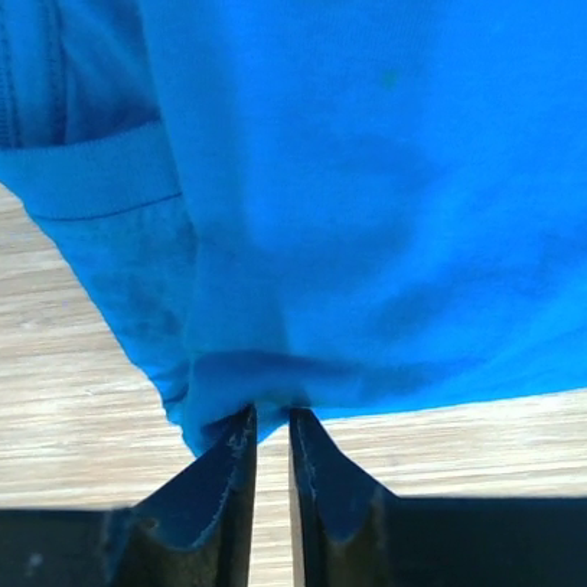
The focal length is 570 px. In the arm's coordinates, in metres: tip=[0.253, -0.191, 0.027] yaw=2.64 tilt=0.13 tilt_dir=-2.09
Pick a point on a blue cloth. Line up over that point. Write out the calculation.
Blue cloth: at (336, 208)
Spot straight below the gripper: (275, 407)
Offset right in the picture ≈ 0.014 m
Offset up in the picture ≈ 0.054 m
Picture right, in the arm's axes = (cos(yaw), sin(yaw)) = (cos(2.64), sin(2.64)) = (-0.877, 0.481)
Picture up, in the arm's axes = (-sin(yaw), cos(yaw)) = (-0.481, -0.877)
Move = offset right · picture right + offset up · picture up = 0.014 · (-0.877, 0.481) + 0.054 · (-0.481, -0.877) = (-0.038, -0.041) m
Target = tip + move = (0.253, -0.191) + (-0.038, -0.041) = (0.215, -0.232) m
Length of the move = √((-0.038)² + (-0.041)²) = 0.056 m
Lined up before moving (within 0.02 m)? 0.056 ≥ 0.02, so no
